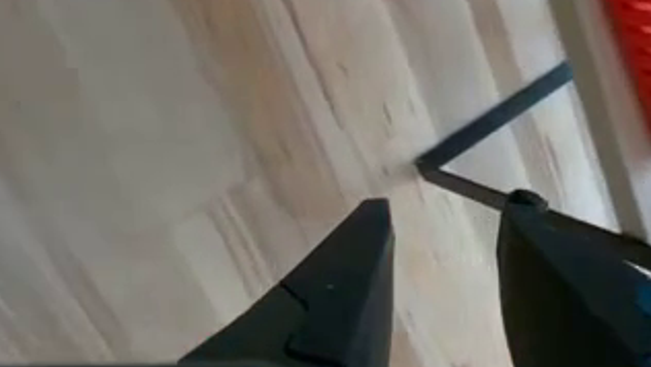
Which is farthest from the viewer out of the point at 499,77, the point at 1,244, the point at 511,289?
the point at 499,77

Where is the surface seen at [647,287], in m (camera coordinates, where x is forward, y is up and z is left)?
(0.072, -0.012, -0.036)

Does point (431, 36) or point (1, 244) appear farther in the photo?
point (431, 36)

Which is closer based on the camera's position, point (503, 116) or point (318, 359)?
point (318, 359)

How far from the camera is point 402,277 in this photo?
355 mm

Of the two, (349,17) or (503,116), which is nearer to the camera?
(349,17)

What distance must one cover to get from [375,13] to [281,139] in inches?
2.98

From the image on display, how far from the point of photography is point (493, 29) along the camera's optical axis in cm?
34.5

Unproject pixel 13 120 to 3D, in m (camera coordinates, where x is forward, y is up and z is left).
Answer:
(0.263, 0.024, 0.118)

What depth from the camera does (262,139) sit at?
0.306 metres

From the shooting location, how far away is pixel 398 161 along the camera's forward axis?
338 millimetres

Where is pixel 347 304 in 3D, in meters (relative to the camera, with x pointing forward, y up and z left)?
(0.071, -0.012, -0.002)

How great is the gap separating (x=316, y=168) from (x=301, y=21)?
0.069 meters

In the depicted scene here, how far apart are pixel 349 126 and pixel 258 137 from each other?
0.149 feet

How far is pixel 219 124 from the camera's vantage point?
0.296 metres

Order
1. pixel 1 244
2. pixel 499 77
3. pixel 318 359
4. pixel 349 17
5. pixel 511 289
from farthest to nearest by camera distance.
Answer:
pixel 499 77
pixel 349 17
pixel 1 244
pixel 511 289
pixel 318 359

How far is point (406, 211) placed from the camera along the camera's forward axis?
1.139 feet

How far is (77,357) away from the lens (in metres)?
0.295

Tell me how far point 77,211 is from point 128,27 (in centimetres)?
7.7

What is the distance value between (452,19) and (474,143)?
0.222 feet

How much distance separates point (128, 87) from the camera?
27.7 centimetres

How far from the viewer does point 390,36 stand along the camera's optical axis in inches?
12.62

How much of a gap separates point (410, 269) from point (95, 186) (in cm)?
16.3
